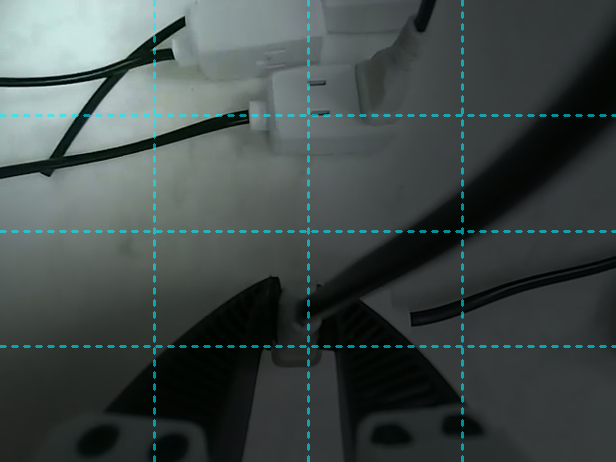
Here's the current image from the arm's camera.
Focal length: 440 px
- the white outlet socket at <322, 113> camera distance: 16.3 centimeters
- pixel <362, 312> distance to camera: 11.5 centimeters
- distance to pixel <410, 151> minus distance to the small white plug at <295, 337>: 5.3 centimeters
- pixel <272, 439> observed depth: 15.4 centimeters
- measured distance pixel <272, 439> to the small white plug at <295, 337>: 5.6 centimeters
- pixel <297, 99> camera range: 16.3 centimeters
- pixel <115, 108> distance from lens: 17.2 centimeters
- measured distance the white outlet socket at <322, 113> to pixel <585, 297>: 12.5 centimeters
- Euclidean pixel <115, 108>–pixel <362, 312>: 12.6 centimeters
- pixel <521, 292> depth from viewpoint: 16.9 centimeters
